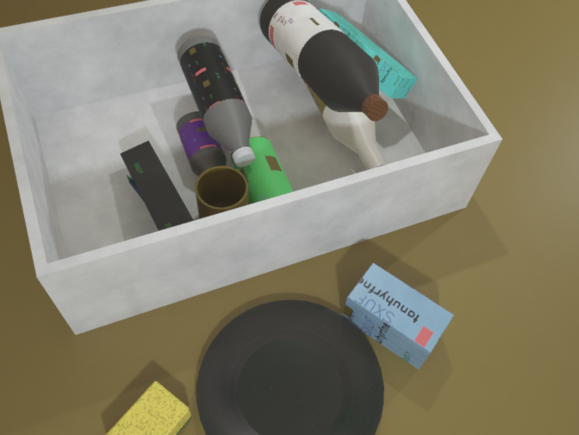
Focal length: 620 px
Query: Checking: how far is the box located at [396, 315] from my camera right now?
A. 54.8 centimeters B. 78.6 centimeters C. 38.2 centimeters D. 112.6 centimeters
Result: B.
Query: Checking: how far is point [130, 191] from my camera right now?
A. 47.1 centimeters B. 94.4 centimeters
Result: B.
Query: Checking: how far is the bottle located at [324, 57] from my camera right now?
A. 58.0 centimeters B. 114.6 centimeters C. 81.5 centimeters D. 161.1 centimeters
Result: C.
